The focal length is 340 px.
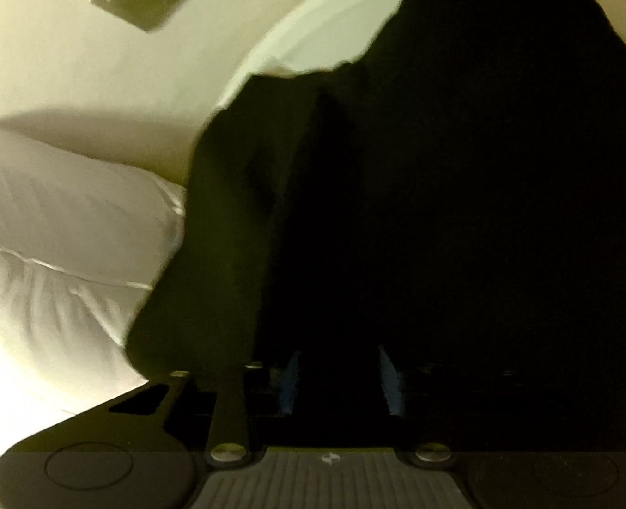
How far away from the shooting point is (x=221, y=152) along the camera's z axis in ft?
0.880

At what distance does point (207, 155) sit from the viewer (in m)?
0.280

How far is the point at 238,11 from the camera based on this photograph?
0.292 m

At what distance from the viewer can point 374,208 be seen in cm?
17.2

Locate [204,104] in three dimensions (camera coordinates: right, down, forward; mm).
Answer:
(-136, -187, 386)

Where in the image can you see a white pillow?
(67, 219)

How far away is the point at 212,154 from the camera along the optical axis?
0.275 metres

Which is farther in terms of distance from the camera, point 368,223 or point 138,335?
point 138,335

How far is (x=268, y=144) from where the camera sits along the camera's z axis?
24.3 centimetres

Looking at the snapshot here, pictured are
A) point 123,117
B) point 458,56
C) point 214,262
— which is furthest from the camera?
point 123,117

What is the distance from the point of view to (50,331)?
0.296 meters

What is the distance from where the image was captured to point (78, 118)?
0.306 m

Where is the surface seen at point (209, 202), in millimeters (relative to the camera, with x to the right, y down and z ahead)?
(-82, -42, 263)

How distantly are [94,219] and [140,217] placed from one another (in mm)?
64

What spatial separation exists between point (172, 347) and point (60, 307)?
175mm

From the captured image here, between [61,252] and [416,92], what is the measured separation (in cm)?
35.6

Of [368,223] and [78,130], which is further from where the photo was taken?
[78,130]

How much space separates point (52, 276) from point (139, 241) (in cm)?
11.8
